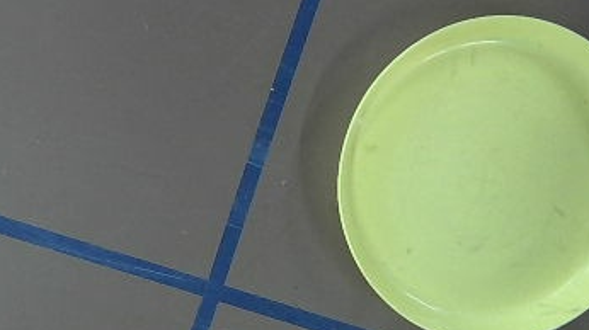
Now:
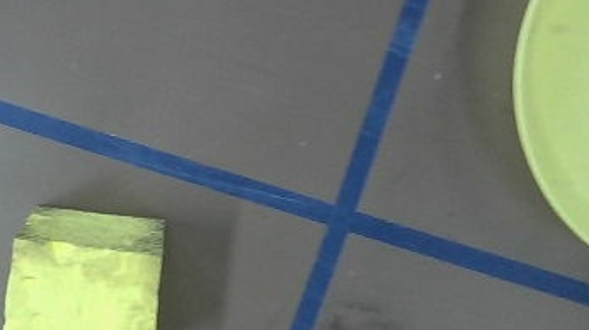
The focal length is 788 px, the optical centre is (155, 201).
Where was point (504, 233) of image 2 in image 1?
[336, 302]
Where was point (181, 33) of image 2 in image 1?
[88, 147]
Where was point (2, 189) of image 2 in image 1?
out of view
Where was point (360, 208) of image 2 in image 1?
[227, 282]
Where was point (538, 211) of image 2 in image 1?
[361, 285]
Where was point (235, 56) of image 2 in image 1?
[130, 166]
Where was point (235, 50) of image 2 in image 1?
[130, 161]
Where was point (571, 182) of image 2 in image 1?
[382, 264]
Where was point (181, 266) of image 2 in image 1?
out of view
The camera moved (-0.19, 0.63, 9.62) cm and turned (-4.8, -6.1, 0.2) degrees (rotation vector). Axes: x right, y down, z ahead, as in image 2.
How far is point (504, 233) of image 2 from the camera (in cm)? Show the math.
In image 1: (336, 302)
Lens distortion: small
Without the rotation = (336, 302) rotated by (4.8, 6.1, -0.2) degrees = (425, 237)
Disparity in x = 425 − 504 = -79 px
Pixels from centre = 425 − 155 = 270 px
Depth = (focal length × move right − pixels from centre × move ahead) / disparity = (788 × (-0.19) − 270 × 9.62) / (-79) = (-149.72 − 2597.4) / (-79) = -2747.12 / (-79) = 34.8 cm
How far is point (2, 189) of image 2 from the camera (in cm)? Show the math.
In image 1: out of view, so can't triangulate
Depth by eye ≈ 35.3 cm
